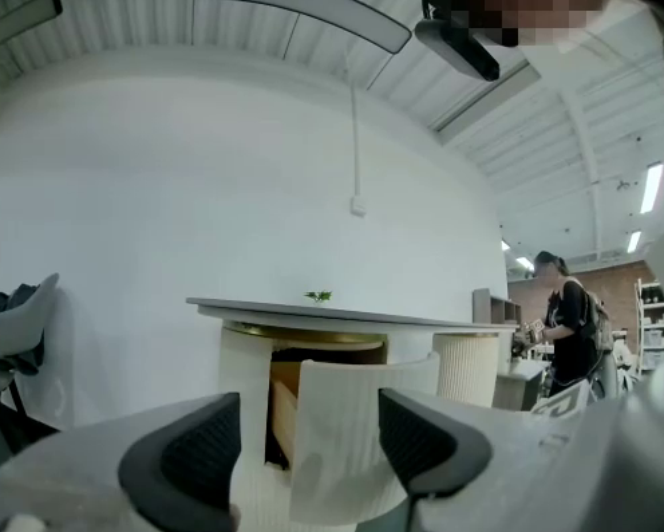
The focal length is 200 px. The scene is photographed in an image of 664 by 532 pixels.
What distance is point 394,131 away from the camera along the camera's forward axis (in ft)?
4.766

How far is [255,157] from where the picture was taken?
88.3 centimetres

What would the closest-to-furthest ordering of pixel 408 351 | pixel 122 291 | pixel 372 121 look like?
pixel 122 291 → pixel 408 351 → pixel 372 121

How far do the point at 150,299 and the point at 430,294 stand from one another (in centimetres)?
145.5

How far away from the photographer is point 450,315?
128.6cm

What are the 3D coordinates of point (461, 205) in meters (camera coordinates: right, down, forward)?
(1.162, -0.556, 1.670)

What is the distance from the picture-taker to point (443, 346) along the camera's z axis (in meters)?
0.748

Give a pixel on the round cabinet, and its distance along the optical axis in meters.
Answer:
(245,377), 0.280 meters

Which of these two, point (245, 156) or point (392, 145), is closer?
point (245, 156)

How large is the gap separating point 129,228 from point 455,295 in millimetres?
1911

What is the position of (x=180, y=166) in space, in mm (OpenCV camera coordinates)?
(-659, -466, 714)

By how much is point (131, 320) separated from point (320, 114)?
1.486m

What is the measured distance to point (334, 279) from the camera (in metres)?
0.927

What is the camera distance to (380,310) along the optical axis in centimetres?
101.4

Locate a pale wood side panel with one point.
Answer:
[283, 410]

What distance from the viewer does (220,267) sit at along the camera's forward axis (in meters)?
0.716

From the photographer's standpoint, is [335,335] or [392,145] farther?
[392,145]

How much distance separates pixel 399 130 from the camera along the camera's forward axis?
1.496 m

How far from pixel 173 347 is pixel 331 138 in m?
1.337
